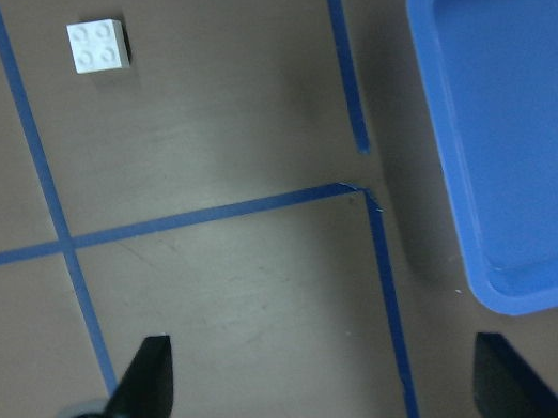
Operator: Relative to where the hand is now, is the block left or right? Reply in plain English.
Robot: Left, that's it.
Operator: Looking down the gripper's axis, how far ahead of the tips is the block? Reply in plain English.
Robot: Roughly 188 mm ahead of the tips.
